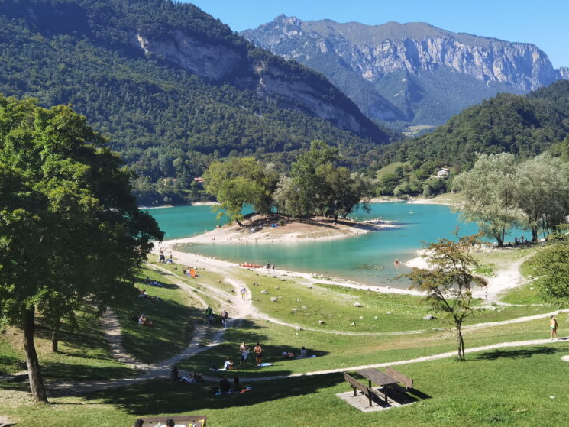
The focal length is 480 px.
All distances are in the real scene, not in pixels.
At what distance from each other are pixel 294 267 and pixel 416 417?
65.1m

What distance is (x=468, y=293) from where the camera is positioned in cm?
2182

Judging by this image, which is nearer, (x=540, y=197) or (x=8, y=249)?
(x=8, y=249)

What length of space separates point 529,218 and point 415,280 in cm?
6102

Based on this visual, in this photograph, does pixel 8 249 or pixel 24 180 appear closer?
pixel 8 249

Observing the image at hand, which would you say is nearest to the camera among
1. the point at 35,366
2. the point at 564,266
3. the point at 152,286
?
the point at 35,366

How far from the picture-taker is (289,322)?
41.9 metres

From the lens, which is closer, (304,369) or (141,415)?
(141,415)

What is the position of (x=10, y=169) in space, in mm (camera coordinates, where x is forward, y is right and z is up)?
(17375, -9683, 1535)

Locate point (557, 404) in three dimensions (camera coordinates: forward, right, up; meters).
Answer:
(14.39, 8.33, -5.82)

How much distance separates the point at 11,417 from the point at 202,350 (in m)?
17.0

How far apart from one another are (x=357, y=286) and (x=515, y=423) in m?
45.5

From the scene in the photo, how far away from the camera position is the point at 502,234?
73.6 metres

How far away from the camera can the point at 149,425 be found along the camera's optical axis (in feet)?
50.7

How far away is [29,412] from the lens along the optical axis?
1705 centimetres

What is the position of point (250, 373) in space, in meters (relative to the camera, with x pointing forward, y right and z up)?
(26.64, -1.87, -8.81)

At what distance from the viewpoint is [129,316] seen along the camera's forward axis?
35980mm

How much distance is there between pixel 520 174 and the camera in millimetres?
75273

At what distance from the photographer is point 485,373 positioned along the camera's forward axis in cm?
1860

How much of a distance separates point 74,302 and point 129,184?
16.8m

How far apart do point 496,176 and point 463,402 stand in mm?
68208

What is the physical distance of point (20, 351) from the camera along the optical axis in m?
24.5

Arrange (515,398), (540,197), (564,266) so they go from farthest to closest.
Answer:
(540,197)
(564,266)
(515,398)
